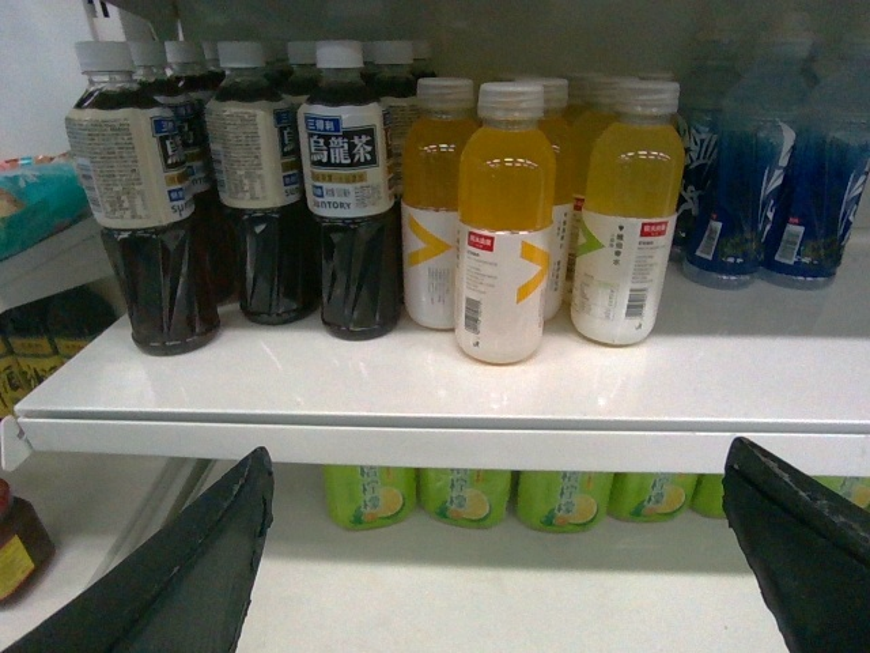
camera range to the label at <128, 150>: 34.3 centimetres
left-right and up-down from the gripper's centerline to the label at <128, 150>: left 21.5 centimetres, up 0.3 centimetres
